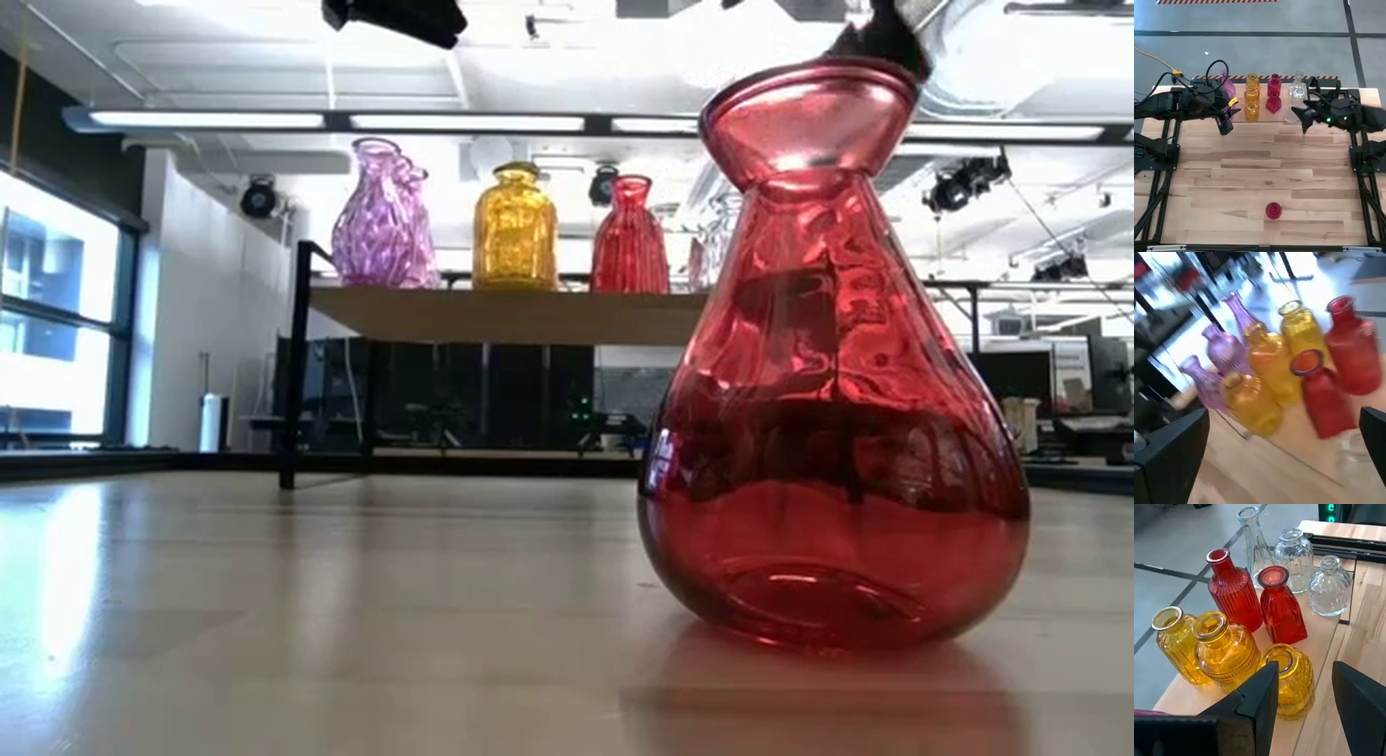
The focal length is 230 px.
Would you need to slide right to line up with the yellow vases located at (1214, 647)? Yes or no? no
